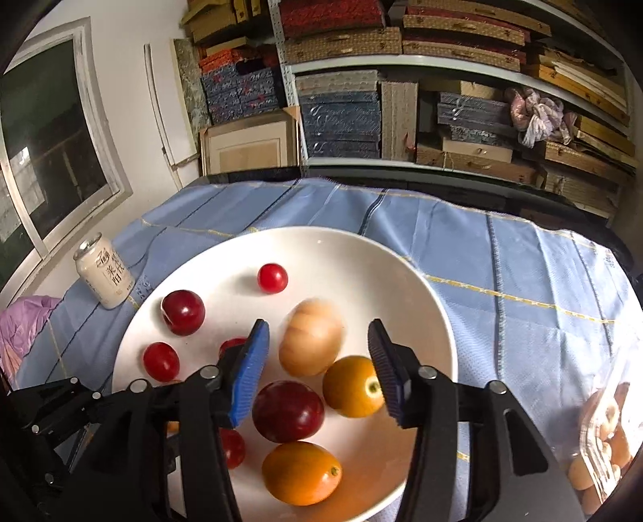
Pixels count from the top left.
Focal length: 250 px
Operator: which is deeper the surface at 447,78 or the surface at 139,121
Robot: surface at 139,121
Operator: How far from the camera would you say the surface at 381,266 is? Give it in m.
Robot: 0.198
Operator: What's the distance from my viewpoint to the surface at 149,270? Give it in m.
Robot: 0.285
Operator: Who's closer to the camera, the surface at 354,351 or the surface at 181,281?
Robot: surface at 354,351
Operator: What depth would a depth sensor at the camera report for the surface at 423,405? Give it in m.
Robot: 0.064
